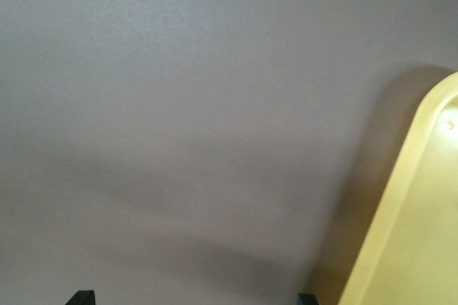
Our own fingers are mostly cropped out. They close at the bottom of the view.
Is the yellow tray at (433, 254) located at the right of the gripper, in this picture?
Yes
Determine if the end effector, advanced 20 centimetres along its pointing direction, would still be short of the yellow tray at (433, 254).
No
